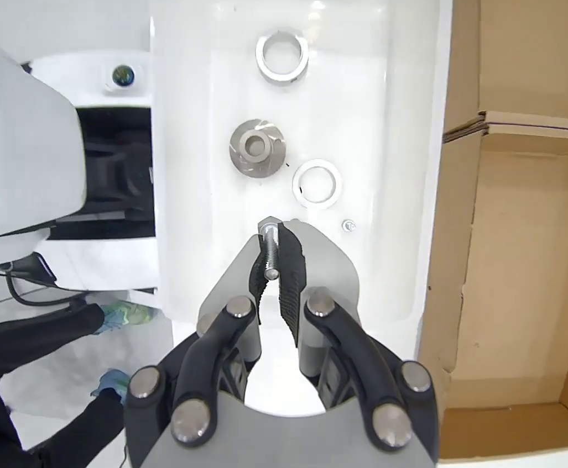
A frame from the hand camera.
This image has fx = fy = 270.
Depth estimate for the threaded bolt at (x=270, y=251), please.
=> Roughly 124 millimeters
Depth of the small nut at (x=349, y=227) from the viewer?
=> Roughly 276 millimeters
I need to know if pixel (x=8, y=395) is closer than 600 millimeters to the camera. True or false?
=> False
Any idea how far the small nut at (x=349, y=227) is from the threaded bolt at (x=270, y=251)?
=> Roughly 169 millimeters
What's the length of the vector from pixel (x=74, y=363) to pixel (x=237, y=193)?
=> Roughly 1371 millimeters
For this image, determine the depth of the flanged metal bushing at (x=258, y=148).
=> Roughly 253 millimeters
